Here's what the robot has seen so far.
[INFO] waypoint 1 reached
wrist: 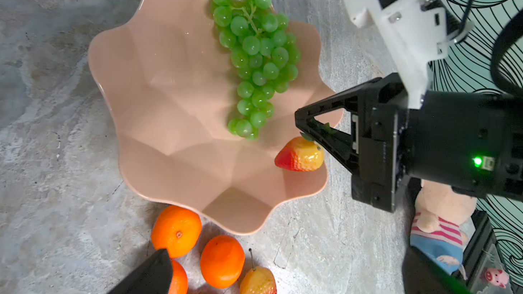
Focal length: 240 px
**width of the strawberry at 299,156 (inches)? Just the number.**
1.5

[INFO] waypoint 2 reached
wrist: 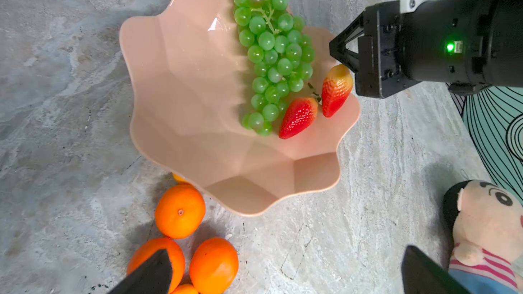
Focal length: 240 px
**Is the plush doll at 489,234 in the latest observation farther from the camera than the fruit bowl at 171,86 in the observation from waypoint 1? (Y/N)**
Y

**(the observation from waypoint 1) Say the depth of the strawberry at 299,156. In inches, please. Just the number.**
8.7

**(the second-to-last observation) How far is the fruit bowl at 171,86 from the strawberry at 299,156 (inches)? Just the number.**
5.9

